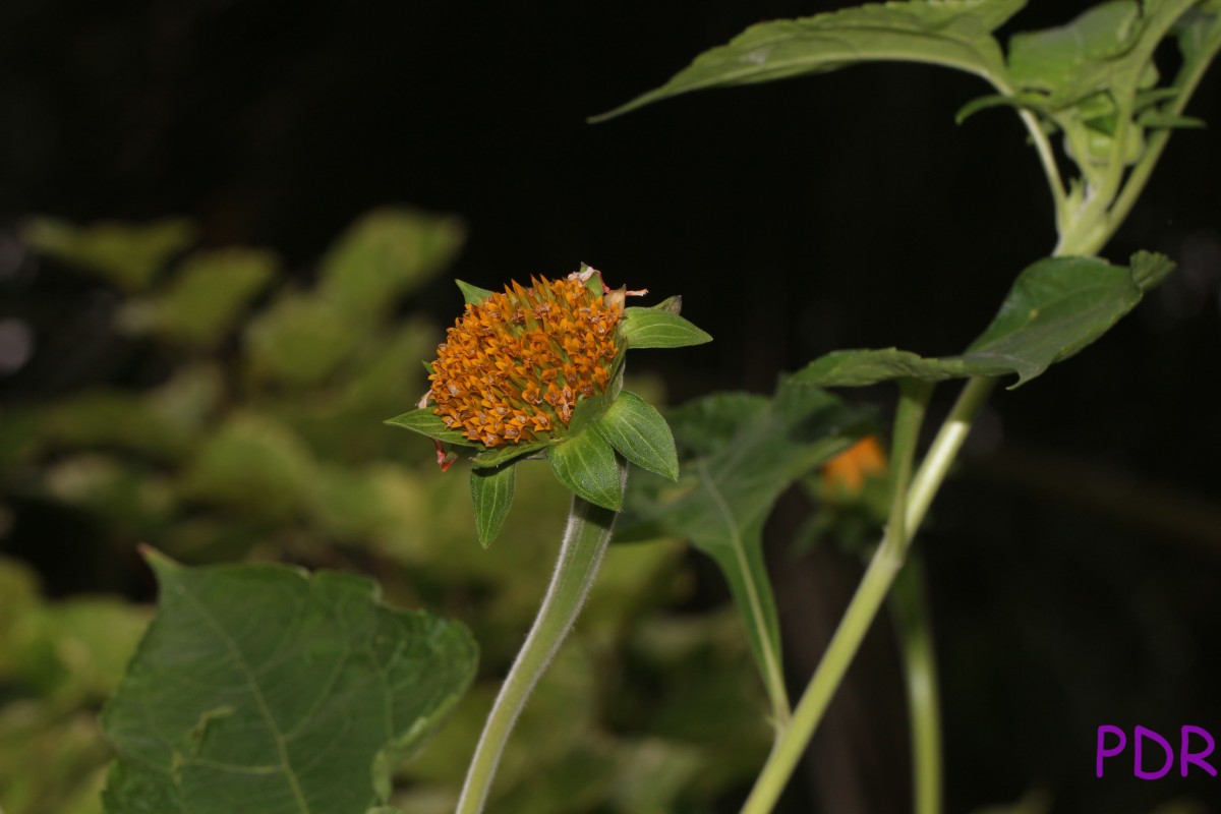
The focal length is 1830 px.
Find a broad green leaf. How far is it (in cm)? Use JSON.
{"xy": [1018, 329], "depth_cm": 29.0}
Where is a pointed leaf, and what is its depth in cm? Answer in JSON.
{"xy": [741, 488], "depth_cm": 35.2}
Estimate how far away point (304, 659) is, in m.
0.312
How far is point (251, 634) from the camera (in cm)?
31.5
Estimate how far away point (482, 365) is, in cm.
26.6
